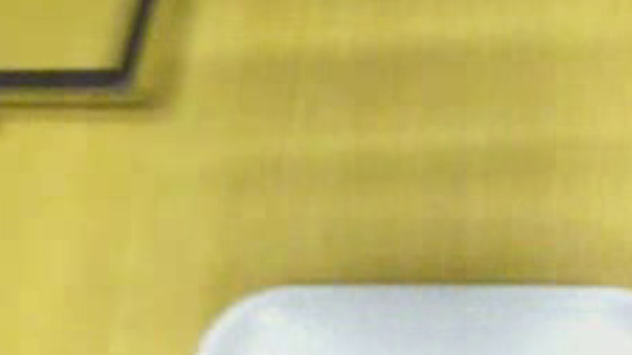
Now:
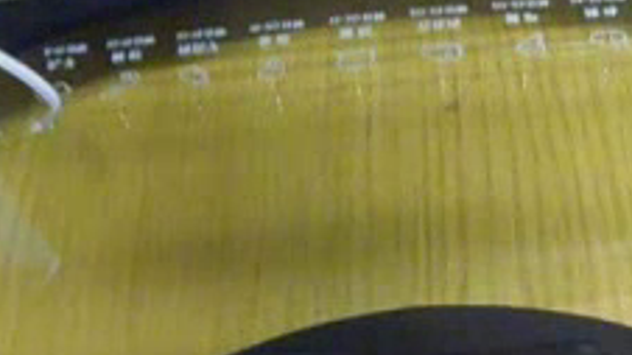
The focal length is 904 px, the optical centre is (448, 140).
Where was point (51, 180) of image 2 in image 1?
out of view
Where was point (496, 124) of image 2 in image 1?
out of view
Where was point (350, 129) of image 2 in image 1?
out of view
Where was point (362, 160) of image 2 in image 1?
out of view
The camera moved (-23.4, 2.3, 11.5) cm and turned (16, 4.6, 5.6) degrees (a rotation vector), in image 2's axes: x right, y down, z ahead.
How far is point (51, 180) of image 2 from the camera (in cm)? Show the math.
Same point in image 1: out of view, so can't triangulate
Estimated depth ≈ 20.8 cm
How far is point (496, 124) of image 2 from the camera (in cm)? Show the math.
Same point in image 1: out of view, so can't triangulate
Estimated depth ≈ 21.8 cm
